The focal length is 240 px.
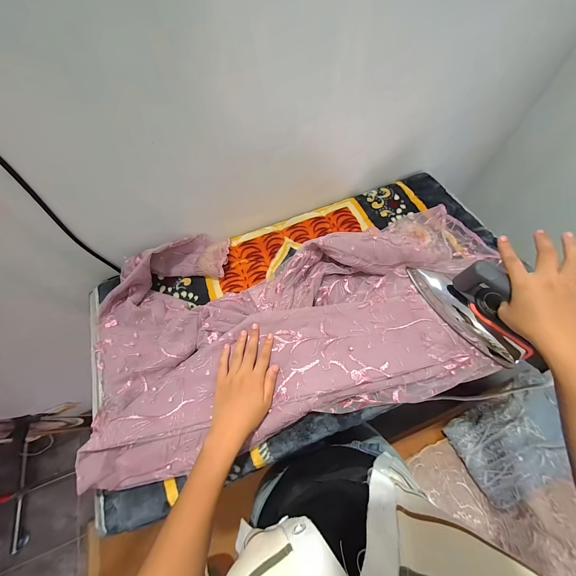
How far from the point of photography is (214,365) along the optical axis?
37.4 cm

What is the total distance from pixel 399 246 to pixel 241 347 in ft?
1.041

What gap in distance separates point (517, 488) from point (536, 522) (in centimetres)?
10.7

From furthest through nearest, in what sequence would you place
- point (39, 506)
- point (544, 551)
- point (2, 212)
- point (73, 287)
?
point (39, 506) → point (544, 551) → point (73, 287) → point (2, 212)

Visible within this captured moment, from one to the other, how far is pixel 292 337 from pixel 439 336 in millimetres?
233

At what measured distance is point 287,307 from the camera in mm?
412

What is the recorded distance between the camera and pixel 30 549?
107.0 cm

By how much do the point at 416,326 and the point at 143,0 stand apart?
645 millimetres

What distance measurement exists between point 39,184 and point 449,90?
0.949 metres

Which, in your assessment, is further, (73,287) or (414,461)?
(414,461)

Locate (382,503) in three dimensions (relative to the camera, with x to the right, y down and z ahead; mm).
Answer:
(78, 178, 202)

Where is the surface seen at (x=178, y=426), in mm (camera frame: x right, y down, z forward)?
(-154, 194, 343)

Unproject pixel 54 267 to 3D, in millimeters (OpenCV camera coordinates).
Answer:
(-479, -42, 502)

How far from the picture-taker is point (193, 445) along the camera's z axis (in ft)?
1.115

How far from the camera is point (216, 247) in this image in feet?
1.653

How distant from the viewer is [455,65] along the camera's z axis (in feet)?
2.122

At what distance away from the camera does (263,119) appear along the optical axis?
480mm

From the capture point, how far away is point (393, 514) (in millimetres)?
195

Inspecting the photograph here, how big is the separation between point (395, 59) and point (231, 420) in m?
1.037

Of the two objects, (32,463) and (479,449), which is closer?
(479,449)

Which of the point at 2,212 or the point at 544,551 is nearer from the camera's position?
the point at 2,212

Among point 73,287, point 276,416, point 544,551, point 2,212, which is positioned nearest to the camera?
point 276,416

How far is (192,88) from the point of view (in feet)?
1.411
